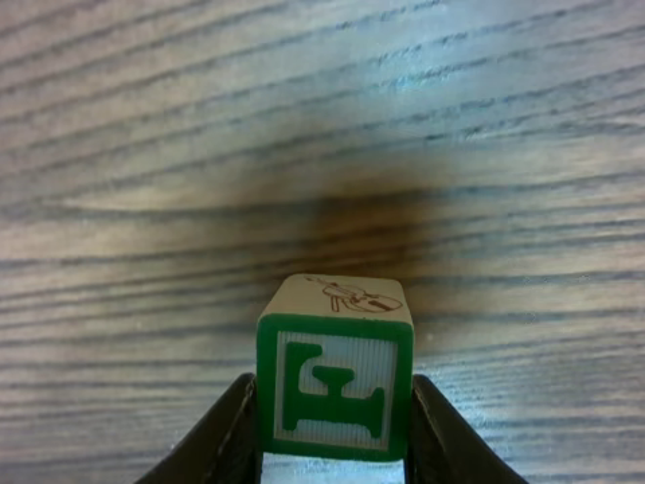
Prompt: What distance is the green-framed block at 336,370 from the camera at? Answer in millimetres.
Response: 81 millimetres

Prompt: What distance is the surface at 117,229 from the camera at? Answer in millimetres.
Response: 115 millimetres

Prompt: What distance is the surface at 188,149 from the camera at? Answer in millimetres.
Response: 109 millimetres

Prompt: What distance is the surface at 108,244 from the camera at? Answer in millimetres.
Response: 116 millimetres

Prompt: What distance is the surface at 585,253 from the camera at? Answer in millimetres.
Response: 104 millimetres

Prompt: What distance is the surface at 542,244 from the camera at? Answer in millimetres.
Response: 105 millimetres

